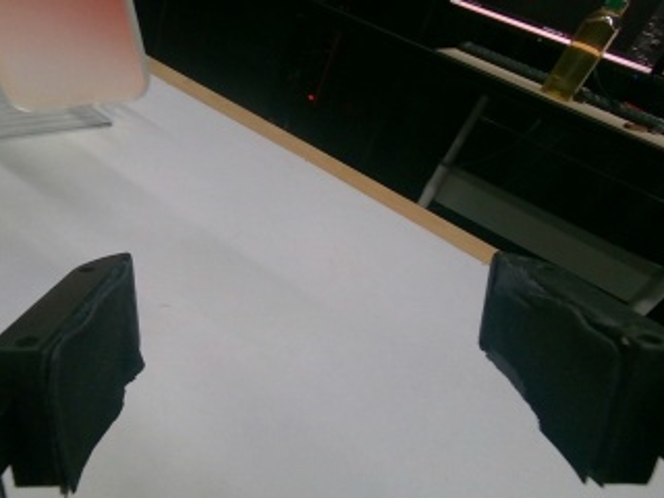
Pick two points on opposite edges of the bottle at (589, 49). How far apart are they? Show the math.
Physical size ≈ 7.4 cm
Edges: (573, 39), (601, 57)
Apparent size = √((601 − 573)² + (57 − 39)²) = 33 px
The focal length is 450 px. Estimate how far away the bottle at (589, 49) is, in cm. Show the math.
Distance from the camera = focal length × physical size / apparent size = 450 × 7.4 / 33 = 100.9 cm
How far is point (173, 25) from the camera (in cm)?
160.2
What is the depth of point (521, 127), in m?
1.55
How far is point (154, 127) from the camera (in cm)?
42.6
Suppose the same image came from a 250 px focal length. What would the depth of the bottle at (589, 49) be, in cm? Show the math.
Distance from the camera = focal length × physical size / apparent size = 250 × 7.4 / 33 = 56.1 cm
